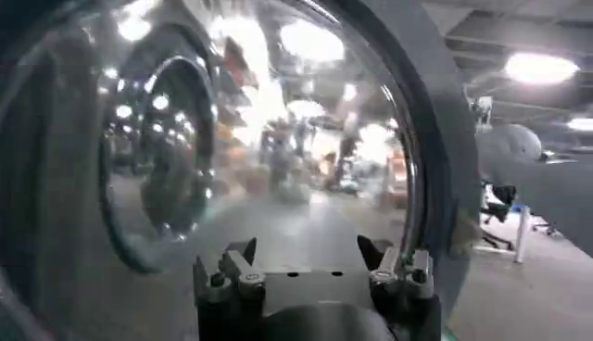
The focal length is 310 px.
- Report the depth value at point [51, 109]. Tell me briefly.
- About 392 millimetres from the camera.
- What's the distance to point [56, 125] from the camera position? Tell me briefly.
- 401 millimetres.
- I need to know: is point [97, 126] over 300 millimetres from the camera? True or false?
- true
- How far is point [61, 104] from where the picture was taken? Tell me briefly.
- Estimated at 400 millimetres.
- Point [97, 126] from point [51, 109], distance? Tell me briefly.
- Best guess: 69 millimetres.
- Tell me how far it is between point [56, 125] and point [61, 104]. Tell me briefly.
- Around 29 millimetres, point to point.
